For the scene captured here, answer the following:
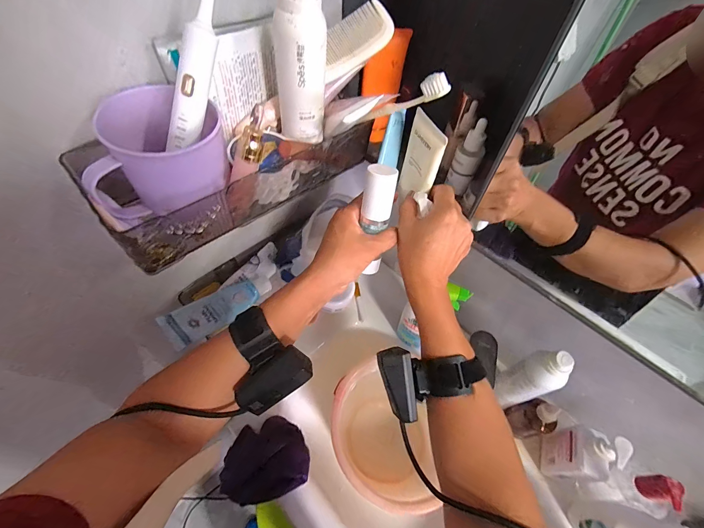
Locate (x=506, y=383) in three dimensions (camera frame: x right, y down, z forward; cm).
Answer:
(26.4, 20.5, 52.4)

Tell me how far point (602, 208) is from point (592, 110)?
18.3 cm

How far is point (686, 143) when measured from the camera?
48.0cm

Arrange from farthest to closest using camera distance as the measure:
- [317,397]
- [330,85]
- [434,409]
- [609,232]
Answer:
1. [317,397]
2. [609,232]
3. [330,85]
4. [434,409]

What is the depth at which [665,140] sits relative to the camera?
1.644 ft

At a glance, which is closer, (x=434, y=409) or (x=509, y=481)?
(x=509, y=481)

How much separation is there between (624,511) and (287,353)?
0.529 metres

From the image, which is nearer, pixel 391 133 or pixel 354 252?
pixel 354 252

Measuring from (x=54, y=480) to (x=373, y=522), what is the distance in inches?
21.96

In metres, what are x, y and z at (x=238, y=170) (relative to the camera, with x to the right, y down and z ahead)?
(-0.100, -0.083, 0.271)

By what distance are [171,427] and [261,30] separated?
1.223ft

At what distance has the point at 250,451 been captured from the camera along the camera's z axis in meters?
0.508

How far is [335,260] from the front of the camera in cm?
30.4

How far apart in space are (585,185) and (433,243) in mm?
505

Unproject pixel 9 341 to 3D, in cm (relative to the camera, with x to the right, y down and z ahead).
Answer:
(-39.4, 8.9, 35.2)

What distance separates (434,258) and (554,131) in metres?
0.509

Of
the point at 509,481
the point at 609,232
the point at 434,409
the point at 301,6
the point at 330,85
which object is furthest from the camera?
the point at 609,232

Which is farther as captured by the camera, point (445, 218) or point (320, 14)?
point (445, 218)

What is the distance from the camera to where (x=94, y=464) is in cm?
23.2

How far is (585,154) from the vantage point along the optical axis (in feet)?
1.966

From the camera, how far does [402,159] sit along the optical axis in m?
0.367

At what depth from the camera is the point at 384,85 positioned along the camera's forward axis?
415mm

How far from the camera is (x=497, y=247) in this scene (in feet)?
2.592
